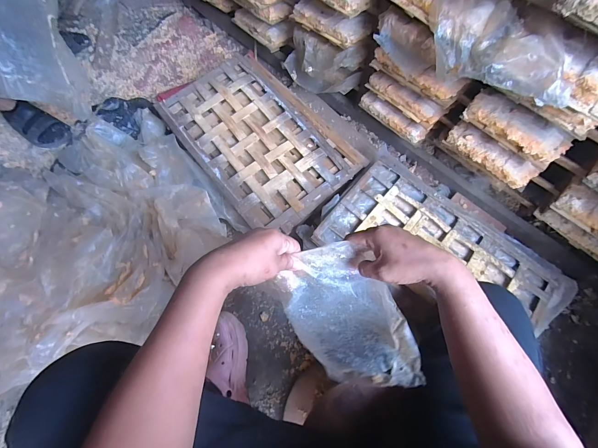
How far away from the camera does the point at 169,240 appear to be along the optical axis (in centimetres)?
69.6

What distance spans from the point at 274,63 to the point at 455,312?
3.552ft

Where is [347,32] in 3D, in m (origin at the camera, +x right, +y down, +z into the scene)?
(0.129, -0.513, 0.768)

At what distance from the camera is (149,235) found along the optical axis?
28.76 inches

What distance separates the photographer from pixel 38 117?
945 millimetres

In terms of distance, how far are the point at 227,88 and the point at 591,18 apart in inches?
32.66

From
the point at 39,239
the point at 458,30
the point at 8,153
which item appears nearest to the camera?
the point at 458,30

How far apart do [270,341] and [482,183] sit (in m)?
0.804

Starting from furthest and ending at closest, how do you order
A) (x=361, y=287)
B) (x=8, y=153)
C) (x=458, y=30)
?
(x=8, y=153) → (x=458, y=30) → (x=361, y=287)

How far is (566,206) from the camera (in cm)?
68.0

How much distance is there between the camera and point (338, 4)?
0.707 m

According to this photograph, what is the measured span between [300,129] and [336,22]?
0.940 ft

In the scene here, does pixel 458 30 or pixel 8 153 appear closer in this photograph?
pixel 458 30

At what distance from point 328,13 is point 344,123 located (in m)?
0.325

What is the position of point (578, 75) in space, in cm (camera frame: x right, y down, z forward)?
(49.4, -26.2, 50.8)

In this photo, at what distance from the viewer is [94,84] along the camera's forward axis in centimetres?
107.5

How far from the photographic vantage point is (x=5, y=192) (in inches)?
30.13

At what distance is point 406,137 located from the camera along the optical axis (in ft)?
2.779

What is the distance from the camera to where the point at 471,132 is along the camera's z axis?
0.731 meters

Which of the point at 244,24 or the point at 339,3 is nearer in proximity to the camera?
the point at 339,3

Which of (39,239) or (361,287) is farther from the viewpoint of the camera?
(39,239)

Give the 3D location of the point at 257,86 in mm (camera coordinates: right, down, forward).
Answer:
(-134, -442, 920)

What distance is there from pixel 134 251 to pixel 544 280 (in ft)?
3.349
